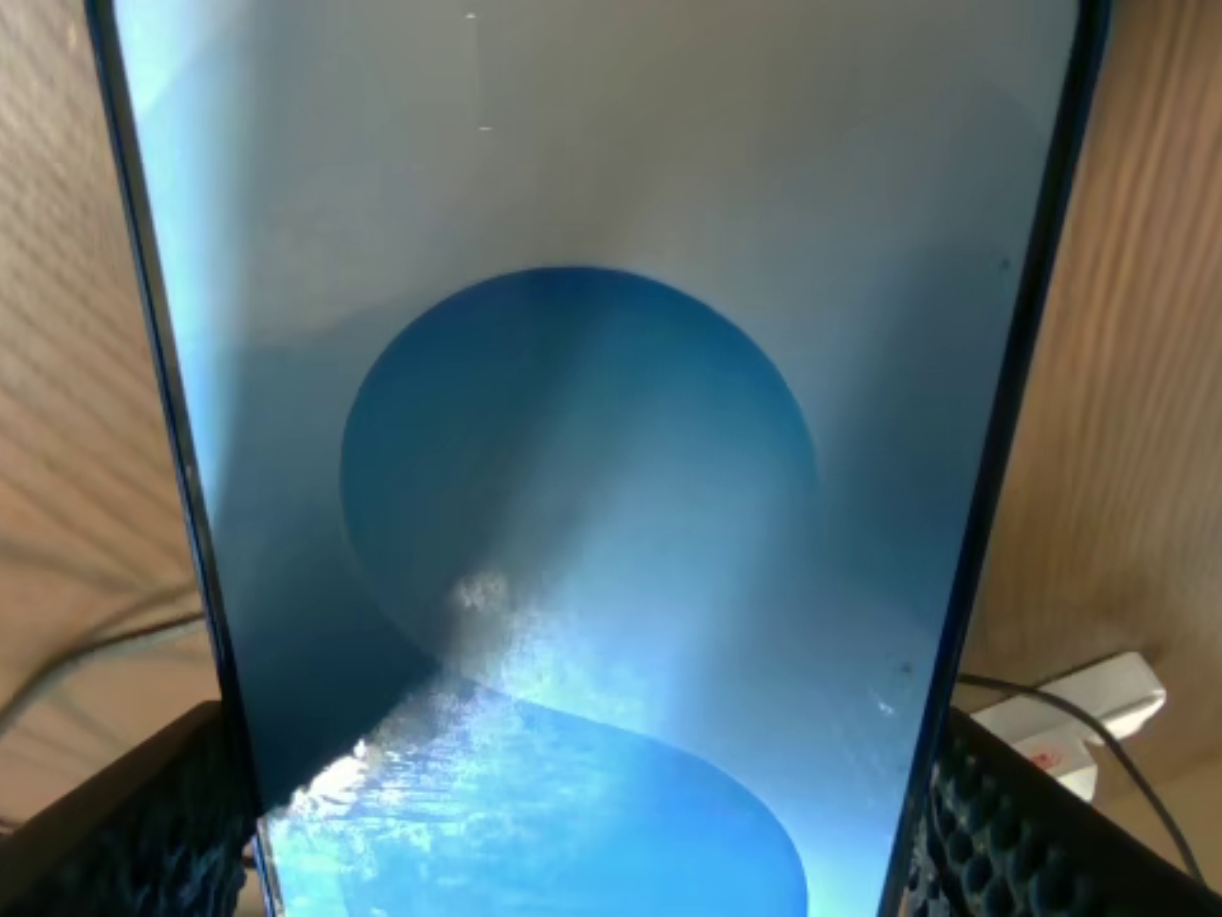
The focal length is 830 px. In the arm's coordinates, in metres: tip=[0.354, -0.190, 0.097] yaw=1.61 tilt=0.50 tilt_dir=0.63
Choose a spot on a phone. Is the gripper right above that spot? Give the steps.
Phone: pixel (596, 255)
Going straight down, the gripper lands at: (581, 752)
Gap right in the picture ≈ 0.008 m
Gap up in the picture ≈ 0.053 m
Picture right, in the arm's axes = (cos(yaw), sin(yaw)) = (cos(1.61), sin(1.61)) = (-0.039, 0.999)
Picture up, in the arm's axes = (-sin(yaw), cos(yaw)) = (-0.999, -0.039)
Move = gap right * picture right + gap up * picture up = 0.008 * (-0.039, 0.999) + 0.053 * (-0.999, -0.039) = (-0.053, 0.006) m
Goal = tip + move = (0.354, -0.190) + (-0.053, 0.006) = (0.301, -0.184) m
Distance to move = sqrt((-0.053)^2 + 0.006^2) = 0.053 m
Lined up (within 0.02 m)? 0.053 >= 0.02, so no
